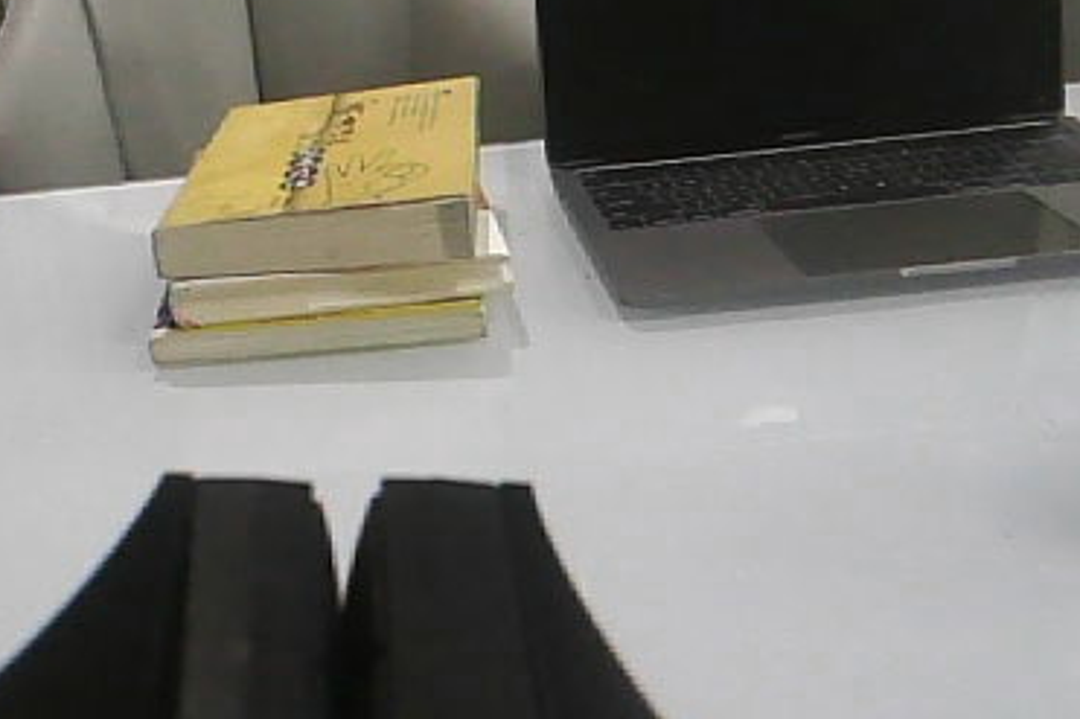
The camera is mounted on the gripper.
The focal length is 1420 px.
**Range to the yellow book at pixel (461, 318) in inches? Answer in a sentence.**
The camera is separated from the yellow book at pixel (461, 318) by 25.1 inches.

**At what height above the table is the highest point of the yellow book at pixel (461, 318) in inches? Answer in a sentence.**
Measured up from the table, the highest point of the yellow book at pixel (461, 318) is at 0.6 inches.

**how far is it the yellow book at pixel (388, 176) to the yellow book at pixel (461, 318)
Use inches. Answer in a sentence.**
In the real scene, the yellow book at pixel (388, 176) and the yellow book at pixel (461, 318) are separated by 3.0 inches, point to point.

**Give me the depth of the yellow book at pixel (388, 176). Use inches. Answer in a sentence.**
Judging by eye, the yellow book at pixel (388, 176) is 25.9 inches from the camera.

